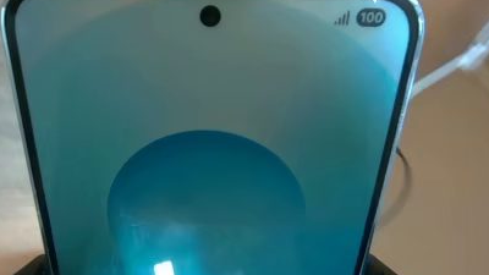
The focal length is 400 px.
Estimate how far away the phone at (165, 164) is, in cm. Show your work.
Actual span ≈ 6.9 cm
Edge pixels: (28, 164), (389, 164)
Apparent span = 389 - 28 = 361 px
Depth = focal length · actual span / apparent span = 400 · 6.9 / 361 = 7.6 cm
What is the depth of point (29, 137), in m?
0.075
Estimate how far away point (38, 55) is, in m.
0.068
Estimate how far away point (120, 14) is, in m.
0.066
